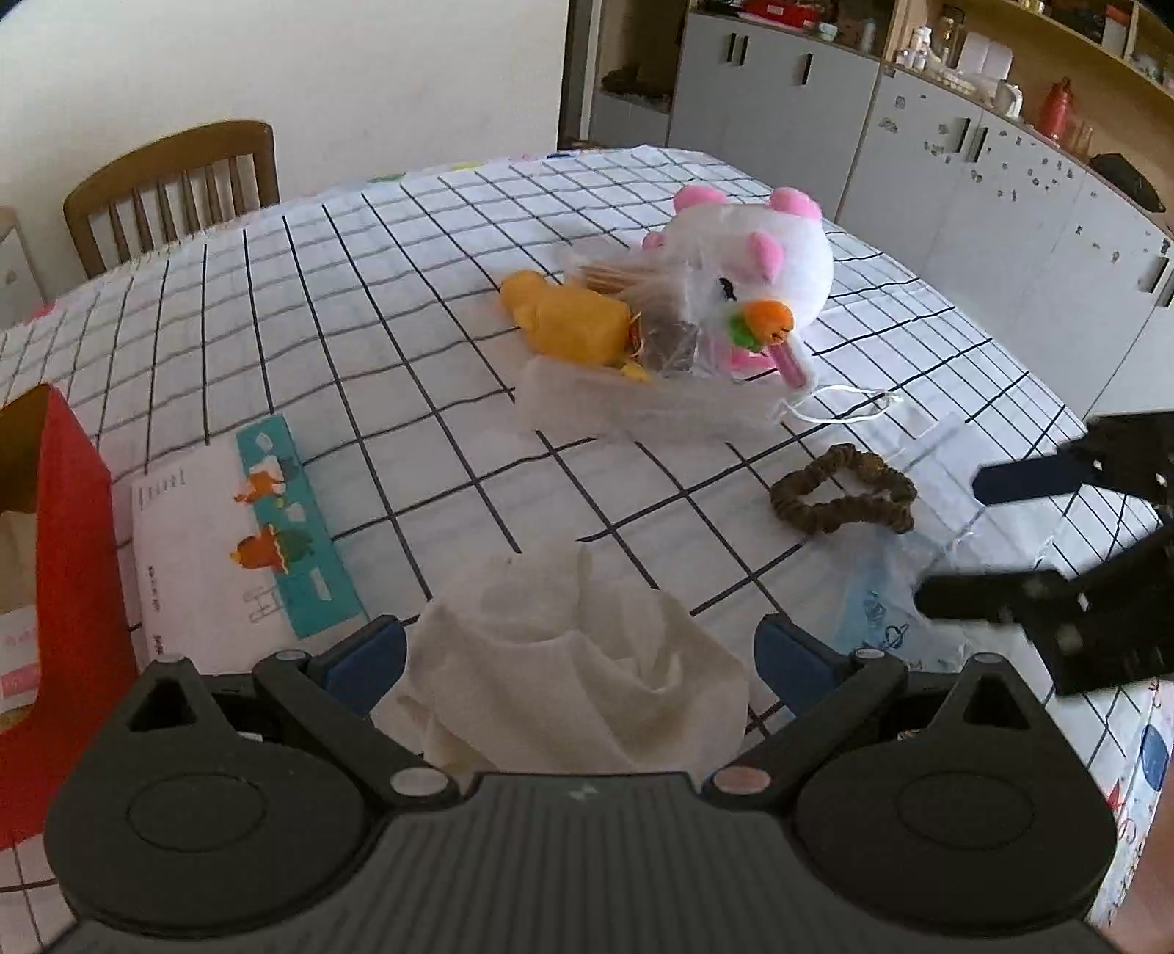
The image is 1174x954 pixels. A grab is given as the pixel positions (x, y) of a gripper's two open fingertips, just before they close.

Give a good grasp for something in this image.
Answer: [[829, 439], [861, 554]]

